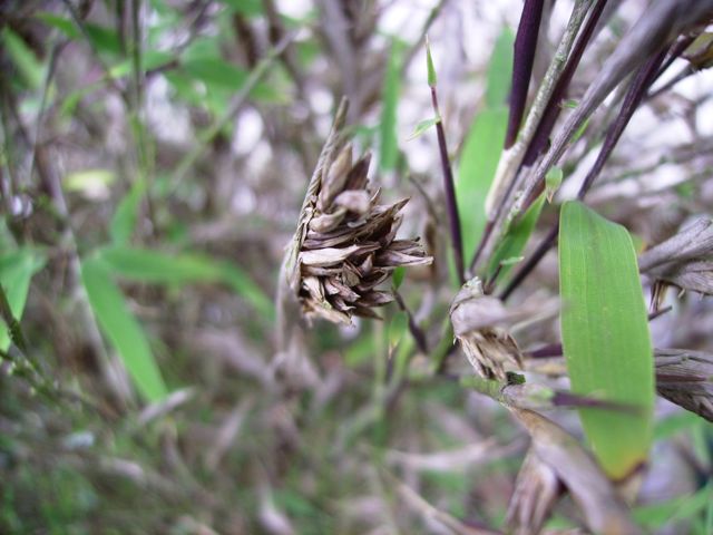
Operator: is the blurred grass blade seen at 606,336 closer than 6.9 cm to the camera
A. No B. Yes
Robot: A.
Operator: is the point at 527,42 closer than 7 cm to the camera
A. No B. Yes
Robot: A.
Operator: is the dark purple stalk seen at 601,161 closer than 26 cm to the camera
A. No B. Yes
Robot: B.
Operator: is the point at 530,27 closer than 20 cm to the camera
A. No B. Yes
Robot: B.
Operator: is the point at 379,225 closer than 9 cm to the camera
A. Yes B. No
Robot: B.
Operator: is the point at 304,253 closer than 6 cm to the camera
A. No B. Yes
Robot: A.
